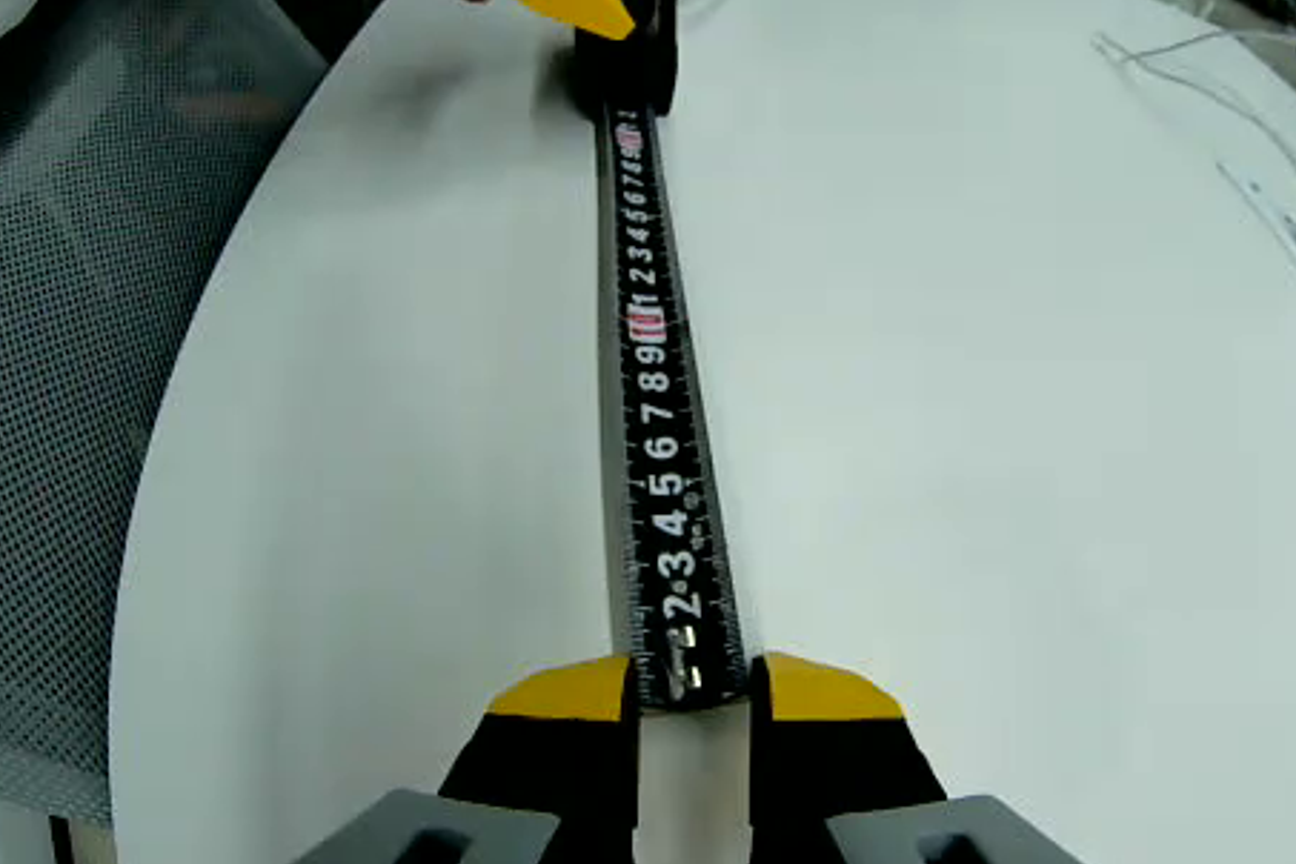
**how wide the tape measure at column 673, row 545 is (inches)? Tell me briefly.**
It measures about 1.0 inches.

**What's the depth to the tape measure at column 673, row 545 (inches)? Tell me briefly.**
Around 5.4 inches.

